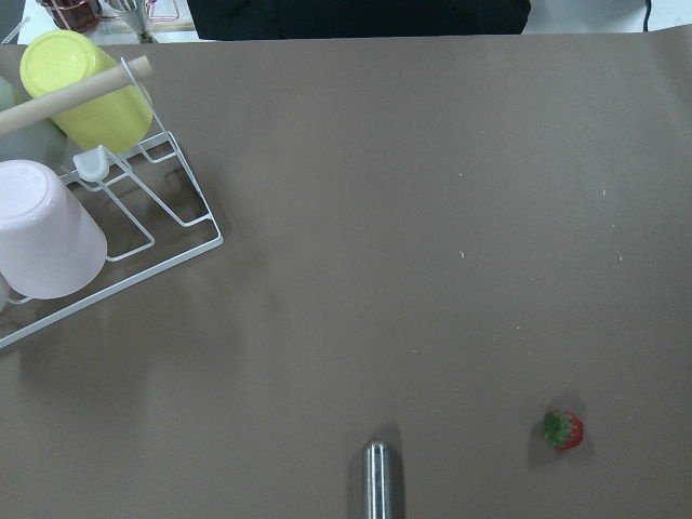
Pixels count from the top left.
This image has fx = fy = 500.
Which one is closer up, the surface at (135, 67) or the surface at (547, 161)? the surface at (135, 67)
What is the direct line distance between the surface at (547, 161) and the surface at (95, 431)? around 500 millimetres
I want to know how far the surface at (280, 391) is from the camera. around 440 millimetres
Quick one: depth of the surface at (363, 208)? around 501 millimetres
Distance of the surface at (75, 464) from the lens? around 416 millimetres
